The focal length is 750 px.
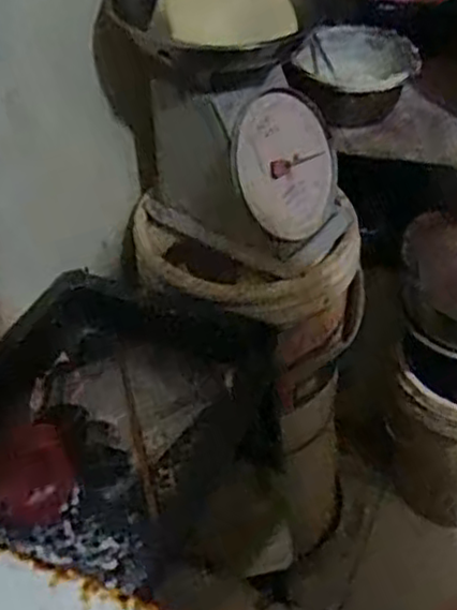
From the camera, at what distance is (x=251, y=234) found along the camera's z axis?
955 mm

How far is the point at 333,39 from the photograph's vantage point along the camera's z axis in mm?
1123

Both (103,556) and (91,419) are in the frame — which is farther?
(91,419)

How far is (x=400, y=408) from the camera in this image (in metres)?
1.36

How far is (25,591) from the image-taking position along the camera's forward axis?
2.059ft

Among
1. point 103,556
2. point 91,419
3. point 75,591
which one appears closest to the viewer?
point 75,591

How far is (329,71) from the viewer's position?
110.5 cm

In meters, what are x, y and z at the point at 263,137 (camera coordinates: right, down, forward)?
(0.044, -0.206, 0.917)

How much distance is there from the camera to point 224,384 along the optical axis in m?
0.89

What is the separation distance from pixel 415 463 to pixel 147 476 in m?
0.74

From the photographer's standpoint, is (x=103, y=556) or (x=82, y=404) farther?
(x=82, y=404)

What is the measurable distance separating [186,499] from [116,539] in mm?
96

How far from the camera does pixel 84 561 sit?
74.9cm

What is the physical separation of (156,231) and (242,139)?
0.694ft

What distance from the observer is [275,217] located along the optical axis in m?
0.94

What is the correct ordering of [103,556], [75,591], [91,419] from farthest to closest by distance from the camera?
[91,419] → [103,556] → [75,591]

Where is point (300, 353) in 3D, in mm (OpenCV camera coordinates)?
(99, 66, 1007)

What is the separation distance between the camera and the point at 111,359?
91.9 centimetres

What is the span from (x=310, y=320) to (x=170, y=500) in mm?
307

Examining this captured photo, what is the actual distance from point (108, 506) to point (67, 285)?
0.28 metres

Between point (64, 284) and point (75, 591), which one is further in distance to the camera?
point (64, 284)

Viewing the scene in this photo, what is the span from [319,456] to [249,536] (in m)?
0.35

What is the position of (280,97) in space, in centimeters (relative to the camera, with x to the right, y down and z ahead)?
(6.7, -26.4, 94.4)
